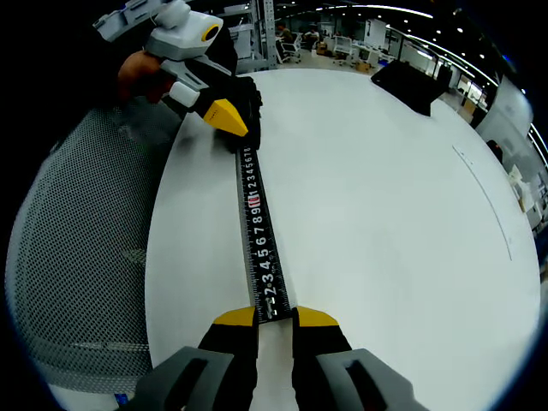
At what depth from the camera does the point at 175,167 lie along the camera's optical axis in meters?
0.209

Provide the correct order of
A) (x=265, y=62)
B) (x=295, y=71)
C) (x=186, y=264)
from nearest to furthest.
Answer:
(x=186, y=264) < (x=295, y=71) < (x=265, y=62)

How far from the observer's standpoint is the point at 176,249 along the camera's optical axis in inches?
5.93

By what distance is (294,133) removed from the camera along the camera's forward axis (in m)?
0.229

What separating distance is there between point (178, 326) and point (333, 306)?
0.420ft

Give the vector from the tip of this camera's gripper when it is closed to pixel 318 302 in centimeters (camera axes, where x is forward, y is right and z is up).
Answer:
(0.0, 2.9, -0.4)

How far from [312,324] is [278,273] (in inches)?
1.72

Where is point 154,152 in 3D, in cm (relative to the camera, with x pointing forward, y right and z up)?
(22.5, -19.1, 10.1)

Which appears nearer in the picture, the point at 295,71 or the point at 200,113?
the point at 200,113

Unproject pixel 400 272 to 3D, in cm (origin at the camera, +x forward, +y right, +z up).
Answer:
(13.2, 11.4, -5.1)

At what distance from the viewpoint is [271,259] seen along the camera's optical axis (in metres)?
0.124

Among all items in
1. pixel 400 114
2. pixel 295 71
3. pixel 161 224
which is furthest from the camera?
pixel 295 71

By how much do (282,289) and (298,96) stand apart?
345mm

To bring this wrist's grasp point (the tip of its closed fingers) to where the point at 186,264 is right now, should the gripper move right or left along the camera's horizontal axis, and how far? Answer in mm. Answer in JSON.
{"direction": "left", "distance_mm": 84}

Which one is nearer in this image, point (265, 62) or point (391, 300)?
point (391, 300)

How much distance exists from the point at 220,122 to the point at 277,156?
0.078m

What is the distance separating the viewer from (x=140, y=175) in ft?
0.637

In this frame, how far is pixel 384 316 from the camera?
0.115 meters

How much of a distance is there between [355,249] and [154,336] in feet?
0.648

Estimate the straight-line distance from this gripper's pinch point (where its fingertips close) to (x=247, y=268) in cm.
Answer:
3.7

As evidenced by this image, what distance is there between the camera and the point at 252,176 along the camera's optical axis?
0.575 ft

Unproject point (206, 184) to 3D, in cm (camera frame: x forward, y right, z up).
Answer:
(18.8, -7.7, 3.6)

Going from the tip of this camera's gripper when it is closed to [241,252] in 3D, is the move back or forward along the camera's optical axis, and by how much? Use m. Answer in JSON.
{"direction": "forward", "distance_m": 0.023}

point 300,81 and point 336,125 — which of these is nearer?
point 336,125

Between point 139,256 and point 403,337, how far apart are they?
276 millimetres

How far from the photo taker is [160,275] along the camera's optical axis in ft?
0.451

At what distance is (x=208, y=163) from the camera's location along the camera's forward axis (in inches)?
8.10
